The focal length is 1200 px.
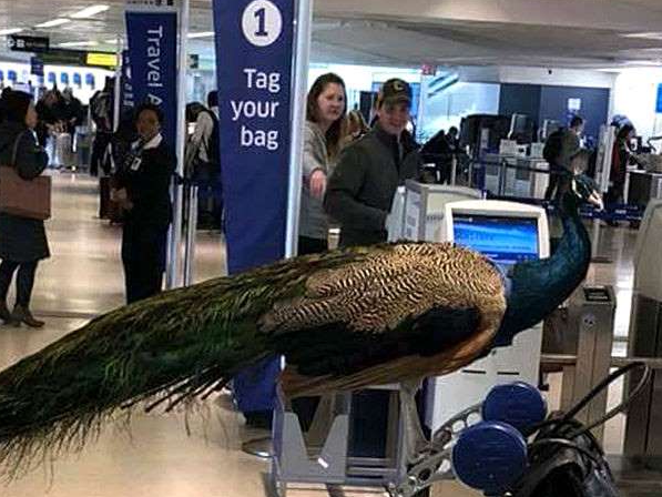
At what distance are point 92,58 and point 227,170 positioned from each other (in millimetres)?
20847

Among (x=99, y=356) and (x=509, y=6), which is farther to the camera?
(x=509, y=6)

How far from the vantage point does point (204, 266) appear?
1112cm

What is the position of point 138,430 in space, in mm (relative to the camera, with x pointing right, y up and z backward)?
(-959, -907, -5952)

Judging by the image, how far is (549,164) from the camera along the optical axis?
1556 centimetres

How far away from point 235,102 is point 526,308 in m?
2.68

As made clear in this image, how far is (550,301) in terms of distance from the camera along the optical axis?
8.36 feet

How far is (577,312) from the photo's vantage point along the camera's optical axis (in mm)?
4967

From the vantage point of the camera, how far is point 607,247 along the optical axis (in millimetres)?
14955

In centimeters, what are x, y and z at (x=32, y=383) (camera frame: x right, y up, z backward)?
(-61, -27, -244)

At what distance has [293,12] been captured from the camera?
4.88 metres

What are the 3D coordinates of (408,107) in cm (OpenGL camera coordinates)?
(34, 63, -532)

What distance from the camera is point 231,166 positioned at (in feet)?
16.5

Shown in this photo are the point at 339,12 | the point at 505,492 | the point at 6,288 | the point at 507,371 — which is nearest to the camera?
the point at 505,492

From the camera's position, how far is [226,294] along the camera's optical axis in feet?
8.14

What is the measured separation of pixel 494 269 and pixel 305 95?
2598mm

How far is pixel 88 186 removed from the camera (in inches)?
779

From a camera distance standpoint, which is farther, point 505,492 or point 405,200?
point 405,200

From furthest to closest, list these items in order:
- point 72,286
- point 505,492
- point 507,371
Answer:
1. point 72,286
2. point 507,371
3. point 505,492

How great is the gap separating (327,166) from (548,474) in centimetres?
374

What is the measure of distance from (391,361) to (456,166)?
1447 cm

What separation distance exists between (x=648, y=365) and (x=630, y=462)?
163 cm

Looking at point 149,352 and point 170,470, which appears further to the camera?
point 170,470
